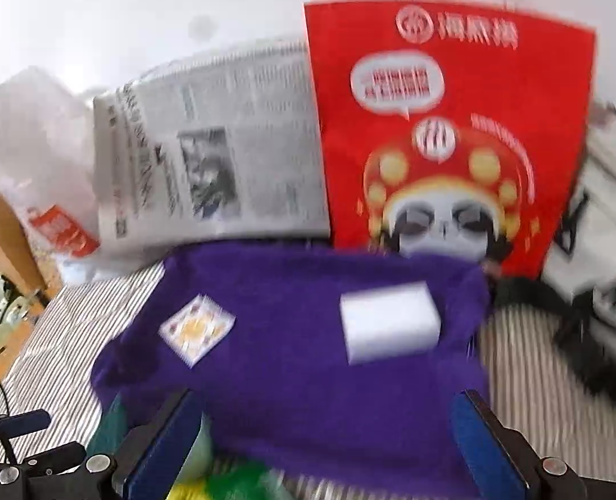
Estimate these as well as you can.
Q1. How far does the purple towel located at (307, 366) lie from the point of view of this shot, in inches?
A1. 11.6 inches.

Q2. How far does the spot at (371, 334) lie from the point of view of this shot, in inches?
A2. 10.8 inches.

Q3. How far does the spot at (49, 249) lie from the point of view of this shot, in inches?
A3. 16.2 inches.

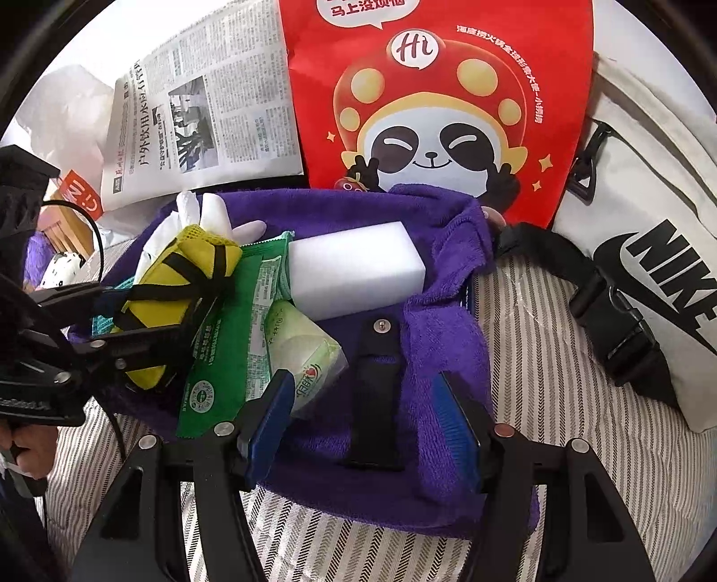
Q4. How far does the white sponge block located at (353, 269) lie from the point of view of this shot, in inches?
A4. 6.3 inches.

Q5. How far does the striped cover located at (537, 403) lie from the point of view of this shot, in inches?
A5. 5.2 inches.

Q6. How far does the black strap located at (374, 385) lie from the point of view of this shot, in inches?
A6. 5.7 inches.

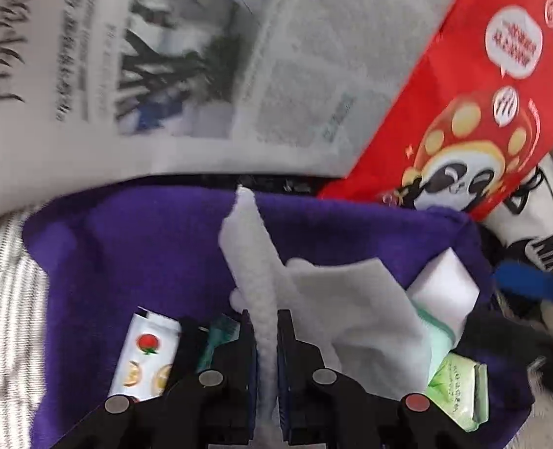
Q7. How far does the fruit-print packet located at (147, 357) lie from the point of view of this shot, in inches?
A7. 4.9 inches.

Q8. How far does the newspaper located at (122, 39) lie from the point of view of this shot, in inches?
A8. 3.8 inches.

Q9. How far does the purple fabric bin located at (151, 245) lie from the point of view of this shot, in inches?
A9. 5.9 inches.

